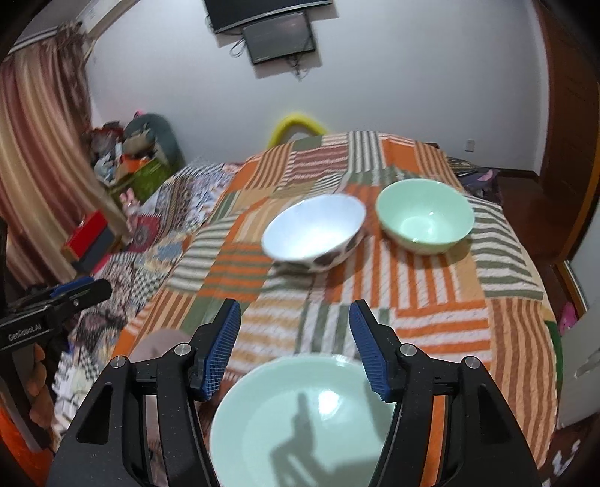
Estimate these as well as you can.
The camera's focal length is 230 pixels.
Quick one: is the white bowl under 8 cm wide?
no

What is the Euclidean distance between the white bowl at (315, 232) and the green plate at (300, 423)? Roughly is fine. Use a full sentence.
The actual distance between the white bowl and the green plate is close to 26 cm.

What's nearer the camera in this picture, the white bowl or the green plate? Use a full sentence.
From the camera's viewpoint, the closer of the white bowl and the green plate is the green plate.

